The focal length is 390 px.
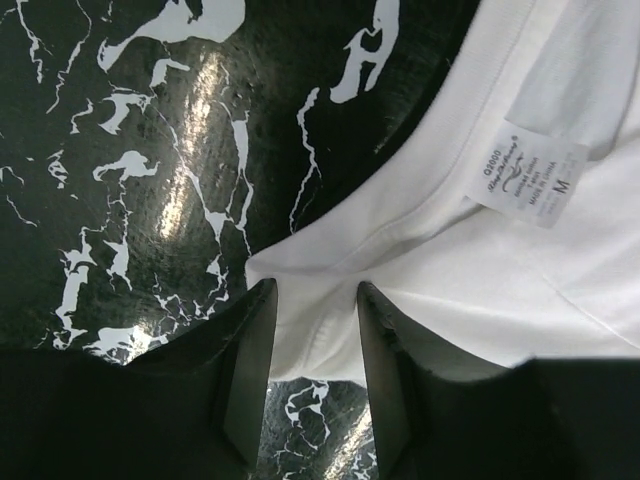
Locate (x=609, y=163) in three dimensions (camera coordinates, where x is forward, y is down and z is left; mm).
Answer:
(135, -28, -101)

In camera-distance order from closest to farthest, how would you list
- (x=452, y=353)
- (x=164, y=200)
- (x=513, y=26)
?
(x=452, y=353)
(x=513, y=26)
(x=164, y=200)

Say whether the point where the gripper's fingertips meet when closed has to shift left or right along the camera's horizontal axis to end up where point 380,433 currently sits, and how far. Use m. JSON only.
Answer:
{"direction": "right", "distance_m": 0.018}

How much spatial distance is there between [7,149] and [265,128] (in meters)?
0.088

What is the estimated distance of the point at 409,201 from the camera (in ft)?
0.466

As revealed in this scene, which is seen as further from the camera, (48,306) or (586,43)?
(48,306)

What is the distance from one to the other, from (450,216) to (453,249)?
0.042ft

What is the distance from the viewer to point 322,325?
6.36 inches

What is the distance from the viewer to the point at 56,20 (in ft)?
0.378

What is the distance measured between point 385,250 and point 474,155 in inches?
1.83

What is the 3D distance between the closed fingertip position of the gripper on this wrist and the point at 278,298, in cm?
1.7

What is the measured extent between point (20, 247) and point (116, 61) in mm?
81

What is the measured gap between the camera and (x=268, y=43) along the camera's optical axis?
0.120m

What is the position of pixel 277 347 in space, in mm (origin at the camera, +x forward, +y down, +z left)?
(164, 44, 19)

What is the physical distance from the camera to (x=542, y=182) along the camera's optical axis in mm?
137

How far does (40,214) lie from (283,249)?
3.53 inches

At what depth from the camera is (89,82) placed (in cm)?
12.3

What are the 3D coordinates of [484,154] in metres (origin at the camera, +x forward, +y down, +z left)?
(0.134, -0.031, -0.056)

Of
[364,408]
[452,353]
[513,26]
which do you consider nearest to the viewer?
[452,353]

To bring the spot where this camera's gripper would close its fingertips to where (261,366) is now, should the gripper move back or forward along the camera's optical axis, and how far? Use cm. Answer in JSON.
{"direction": "back", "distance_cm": 2.4}

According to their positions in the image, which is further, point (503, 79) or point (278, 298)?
point (278, 298)

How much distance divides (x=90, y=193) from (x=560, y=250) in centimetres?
17.5

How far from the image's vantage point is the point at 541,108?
13.0cm

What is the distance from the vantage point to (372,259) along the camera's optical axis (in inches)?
5.98

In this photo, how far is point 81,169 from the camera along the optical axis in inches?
5.31

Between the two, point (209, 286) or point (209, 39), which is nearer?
point (209, 39)

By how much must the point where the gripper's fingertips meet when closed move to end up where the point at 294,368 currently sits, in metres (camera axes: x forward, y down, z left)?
(0.018, 0.034, 0.010)
